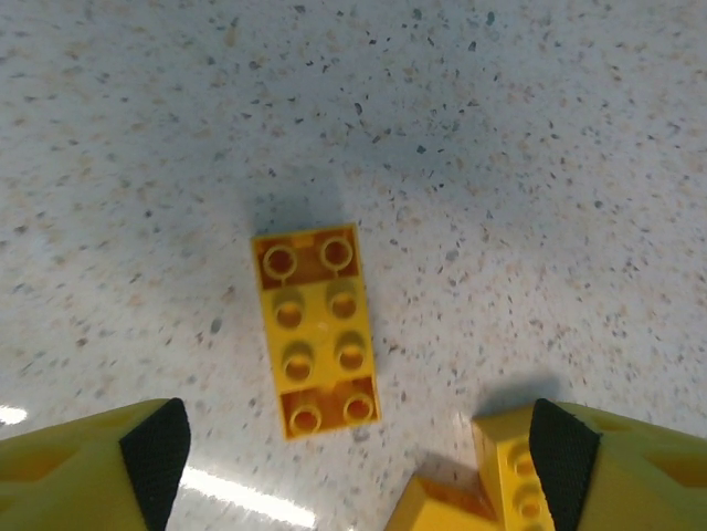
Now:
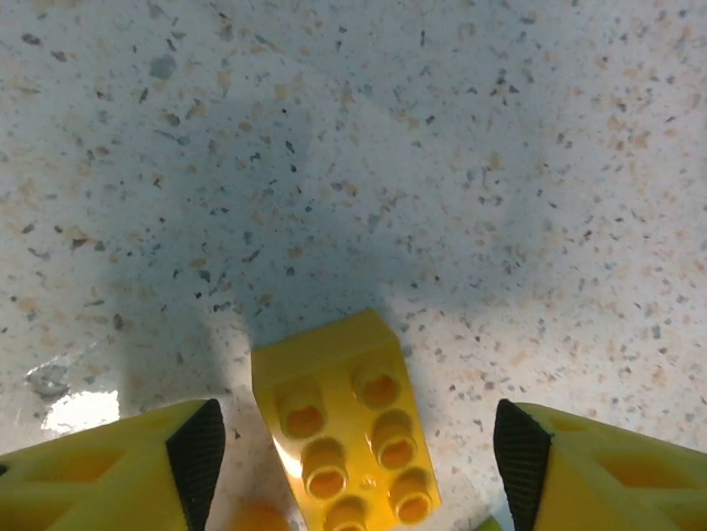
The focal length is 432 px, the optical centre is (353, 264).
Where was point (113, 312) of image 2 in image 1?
[402, 390]
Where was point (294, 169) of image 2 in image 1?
[510, 312]
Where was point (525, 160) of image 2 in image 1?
[641, 310]
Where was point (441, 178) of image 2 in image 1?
[591, 320]
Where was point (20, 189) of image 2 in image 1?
[371, 318]
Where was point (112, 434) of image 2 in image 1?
on the gripper
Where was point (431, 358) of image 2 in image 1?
hidden
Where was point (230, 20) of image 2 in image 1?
[488, 232]
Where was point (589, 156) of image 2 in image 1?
[681, 308]
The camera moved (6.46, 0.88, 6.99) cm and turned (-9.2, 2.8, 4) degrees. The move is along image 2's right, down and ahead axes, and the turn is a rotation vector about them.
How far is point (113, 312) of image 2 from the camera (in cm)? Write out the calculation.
In image 1: (402, 390)
Lens distortion: small
With the camera's turn undone = (402, 390) rotated by (9.2, -2.8, -4) degrees = (385, 314)
Shift in x = 385 - 113 = 272 px
Pixels from centre = 385 - 353 = 32 px
Depth = (focal length * move right - pixels from centre * move ahead) / shift = (432 * 6.46 - 32 * 6.99) / 272 = (2790.72 - 223.68) / 272 = 2567.04 / 272 = 9.4 cm
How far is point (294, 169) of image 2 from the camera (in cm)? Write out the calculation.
In image 1: (510, 312)
Lens distortion: small
With the camera's turn undone = (510, 312) rotated by (9.2, -2.8, -4) degrees = (487, 232)
Shift in x = 487 - 294 = 193 px
Pixels from centre = 487 - 353 = 134 px
Depth = (focal length * move right - pixels from centre * move ahead) / shift = (432 * 6.46 - 134 * 6.99) / 193 = (2790.72 - 936.66) / 193 = 1854.06 / 193 = 9.6 cm
